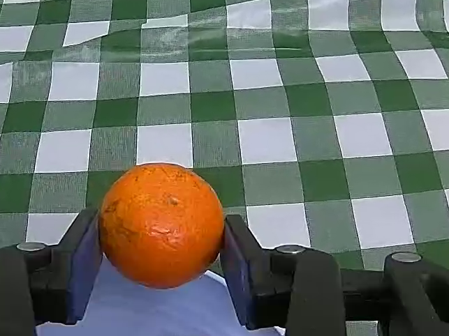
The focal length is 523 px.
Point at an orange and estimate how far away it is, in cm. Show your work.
Position in the image: (161, 225)
Edges: (113, 182), (208, 267)
Size in pixels = √((208 − 113)² + (267 − 182)²) = 127 px
Real size ≈ 3.5 cm
Depth = focal length × real size ÷ size in pixels = 523 × 3.5 ÷ 127 = 14.4 cm
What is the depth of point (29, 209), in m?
0.294
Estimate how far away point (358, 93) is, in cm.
33.3
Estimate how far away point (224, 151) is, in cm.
31.1
